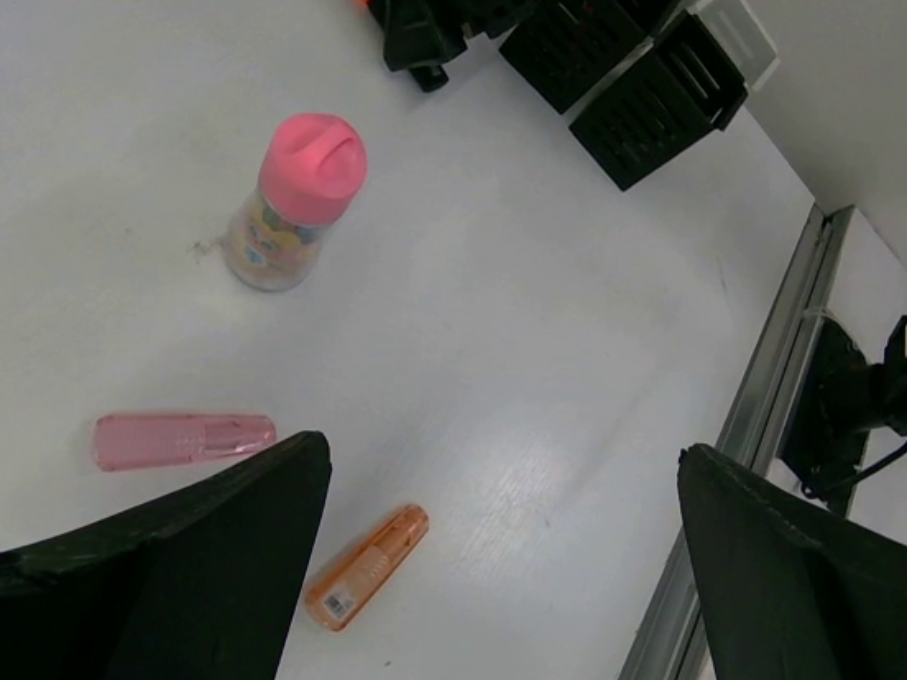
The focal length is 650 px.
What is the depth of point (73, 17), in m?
0.354
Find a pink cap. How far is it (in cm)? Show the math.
Pixel: (313, 173)
Edges: (289, 218), (339, 118)
Size in pixels = √((339 − 289)² + (218 − 118)²) = 112 px
Actual size ≈ 5.0 cm
Distance from the camera = focal length × actual size / size in pixels = 650 × 5.0 / 112 = 29.0 cm
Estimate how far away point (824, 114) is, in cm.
74.1
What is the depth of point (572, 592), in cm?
44.9
